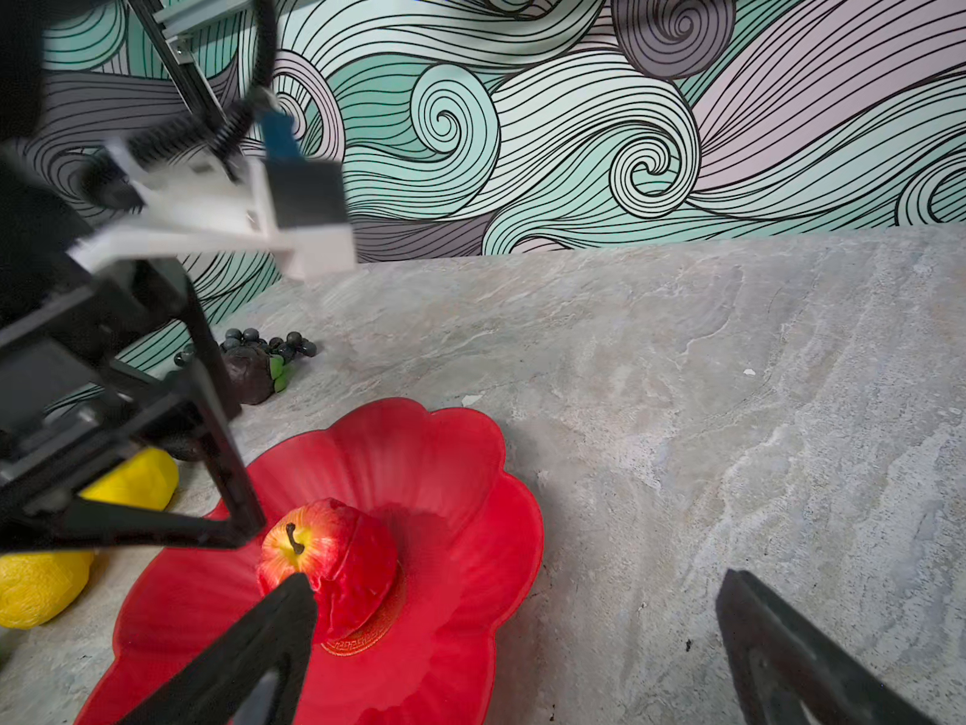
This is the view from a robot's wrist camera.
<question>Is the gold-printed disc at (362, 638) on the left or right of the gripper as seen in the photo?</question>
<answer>left</answer>
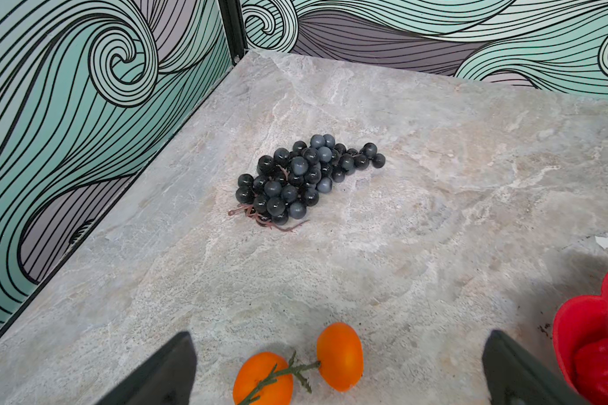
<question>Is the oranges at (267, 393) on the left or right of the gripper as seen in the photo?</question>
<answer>left</answer>
